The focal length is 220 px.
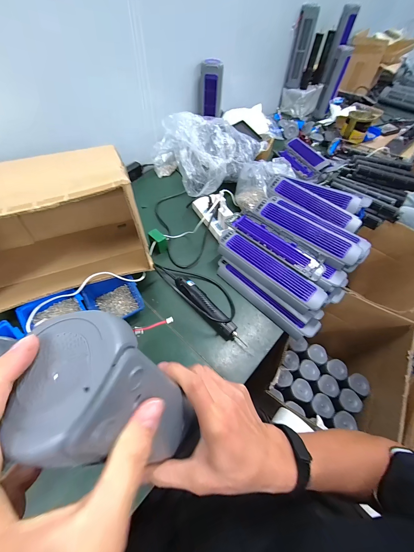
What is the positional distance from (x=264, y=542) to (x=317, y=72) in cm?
202.2

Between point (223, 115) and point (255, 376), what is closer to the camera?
point (255, 376)

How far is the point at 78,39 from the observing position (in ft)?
2.177

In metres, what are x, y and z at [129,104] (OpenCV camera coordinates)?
(-0.275, -0.607, 0.786)

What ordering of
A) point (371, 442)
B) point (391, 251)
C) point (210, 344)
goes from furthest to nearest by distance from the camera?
point (391, 251) > point (210, 344) > point (371, 442)

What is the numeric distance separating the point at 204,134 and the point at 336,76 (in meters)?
1.053

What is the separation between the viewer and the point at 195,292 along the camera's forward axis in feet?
1.845

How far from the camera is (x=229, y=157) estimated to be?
769 millimetres

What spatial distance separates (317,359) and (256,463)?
32.42 inches

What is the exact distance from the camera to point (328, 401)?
84.0 cm

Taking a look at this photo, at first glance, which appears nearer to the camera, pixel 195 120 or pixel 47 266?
pixel 47 266

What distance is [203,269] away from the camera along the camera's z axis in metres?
0.652

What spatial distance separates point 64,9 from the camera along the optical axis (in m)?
0.629

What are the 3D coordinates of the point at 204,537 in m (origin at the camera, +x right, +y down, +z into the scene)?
(-0.005, 0.538, 0.457)

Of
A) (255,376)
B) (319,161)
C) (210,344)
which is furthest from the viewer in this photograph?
(319,161)

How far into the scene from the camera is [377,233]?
1.245 m

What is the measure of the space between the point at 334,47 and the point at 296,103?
29.2cm

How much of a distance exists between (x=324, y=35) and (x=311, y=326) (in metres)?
1.570

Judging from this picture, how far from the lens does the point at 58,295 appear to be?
50.5 centimetres

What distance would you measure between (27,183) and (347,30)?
69.30 inches

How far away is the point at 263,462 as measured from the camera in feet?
0.756

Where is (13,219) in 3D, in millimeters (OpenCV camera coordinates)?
(-548, -160, 629)
